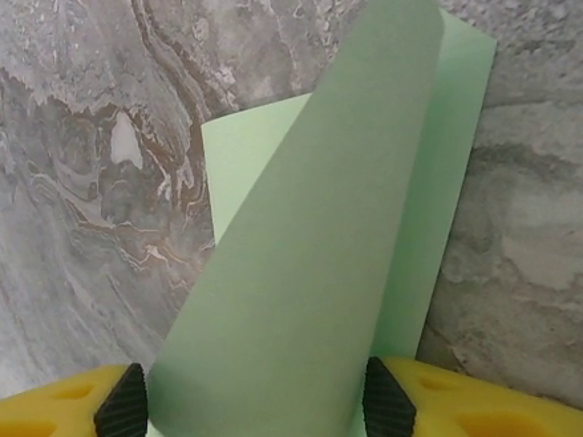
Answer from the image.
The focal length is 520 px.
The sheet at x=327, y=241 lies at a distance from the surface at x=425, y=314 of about 3 centimetres.
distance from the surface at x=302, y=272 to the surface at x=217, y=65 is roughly 7 centimetres
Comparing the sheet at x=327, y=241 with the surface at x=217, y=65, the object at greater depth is the surface at x=217, y=65.
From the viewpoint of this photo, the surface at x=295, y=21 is 10 centimetres away.
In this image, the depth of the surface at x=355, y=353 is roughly 9 centimetres.
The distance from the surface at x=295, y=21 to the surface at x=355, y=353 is 7 centimetres.
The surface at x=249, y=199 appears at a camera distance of 8 centimetres.
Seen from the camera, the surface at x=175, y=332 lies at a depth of 9 centimetres.
